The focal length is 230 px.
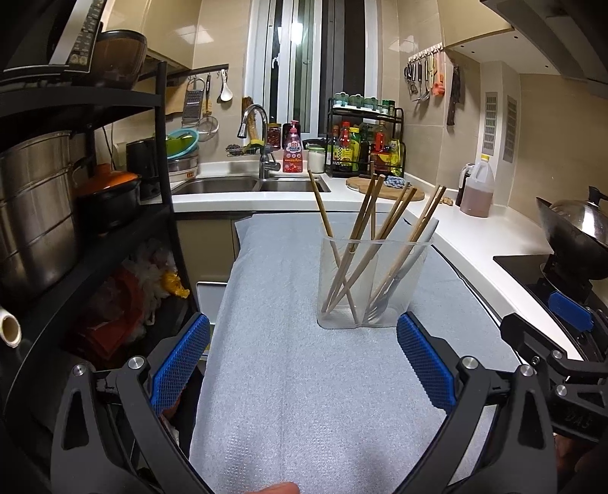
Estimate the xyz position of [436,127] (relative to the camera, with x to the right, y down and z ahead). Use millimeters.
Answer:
(563, -514, 791)

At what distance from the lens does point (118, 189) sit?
1.525 ft

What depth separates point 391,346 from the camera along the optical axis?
30.7 cm

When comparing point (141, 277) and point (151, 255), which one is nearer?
point (141, 277)

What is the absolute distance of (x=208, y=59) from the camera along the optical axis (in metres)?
0.91

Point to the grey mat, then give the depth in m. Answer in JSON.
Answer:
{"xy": [304, 399], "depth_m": 0.234}

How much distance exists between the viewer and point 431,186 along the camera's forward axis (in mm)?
885

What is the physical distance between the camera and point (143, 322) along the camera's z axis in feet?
2.03

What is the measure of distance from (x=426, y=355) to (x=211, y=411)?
252 mm

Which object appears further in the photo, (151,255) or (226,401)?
(151,255)

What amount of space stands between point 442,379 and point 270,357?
265 millimetres

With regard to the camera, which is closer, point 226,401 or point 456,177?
point 226,401

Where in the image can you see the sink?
(251, 186)

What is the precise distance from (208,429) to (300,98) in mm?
1457

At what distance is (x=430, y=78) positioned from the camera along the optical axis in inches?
28.45

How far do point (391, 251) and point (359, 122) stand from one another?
1.11 m

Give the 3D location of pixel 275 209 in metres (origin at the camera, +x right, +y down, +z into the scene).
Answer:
(-0.096, -0.126, 0.759)

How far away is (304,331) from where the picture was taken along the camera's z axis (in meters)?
0.34

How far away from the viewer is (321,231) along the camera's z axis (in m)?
0.65
